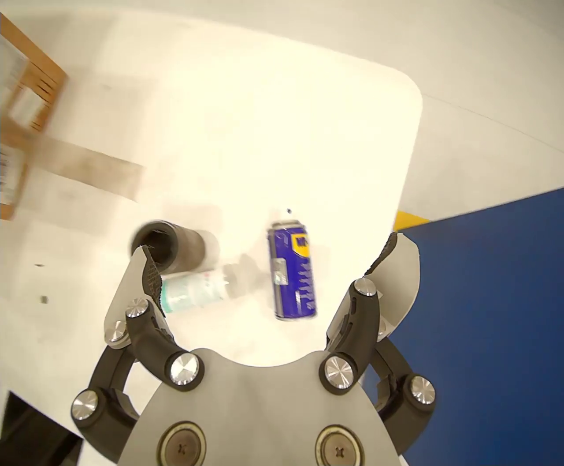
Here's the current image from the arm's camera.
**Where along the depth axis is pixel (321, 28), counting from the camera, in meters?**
1.096

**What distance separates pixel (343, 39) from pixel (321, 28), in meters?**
0.142

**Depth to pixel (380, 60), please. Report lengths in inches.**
41.8

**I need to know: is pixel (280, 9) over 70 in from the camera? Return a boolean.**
False

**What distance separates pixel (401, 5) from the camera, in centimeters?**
112.0

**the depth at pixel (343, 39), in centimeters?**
108.4

